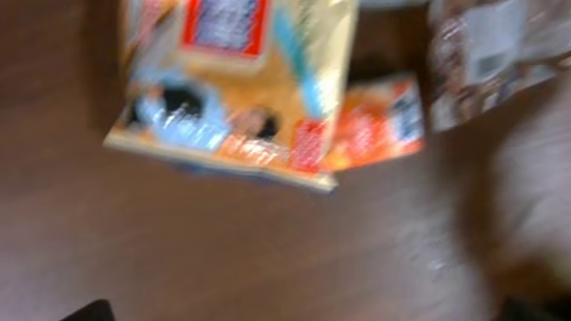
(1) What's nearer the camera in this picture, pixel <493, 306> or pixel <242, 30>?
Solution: Pixel <242, 30>
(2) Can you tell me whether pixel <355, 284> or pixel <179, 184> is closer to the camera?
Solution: Pixel <179, 184>
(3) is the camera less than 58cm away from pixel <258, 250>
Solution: Yep
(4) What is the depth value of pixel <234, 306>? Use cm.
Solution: About 31.7cm
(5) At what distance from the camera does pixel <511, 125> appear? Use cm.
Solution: About 31.1cm
